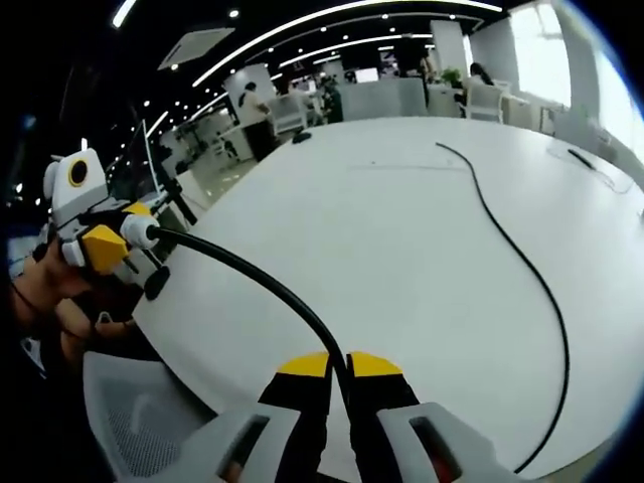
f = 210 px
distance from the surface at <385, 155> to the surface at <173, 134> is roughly 595 cm
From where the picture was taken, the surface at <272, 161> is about 78 cm away.
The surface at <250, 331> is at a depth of 26 cm.
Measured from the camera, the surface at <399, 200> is 38 cm away.
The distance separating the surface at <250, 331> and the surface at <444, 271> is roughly 27 cm.
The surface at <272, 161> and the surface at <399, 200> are 60 cm apart.
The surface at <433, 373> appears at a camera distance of 17 cm.
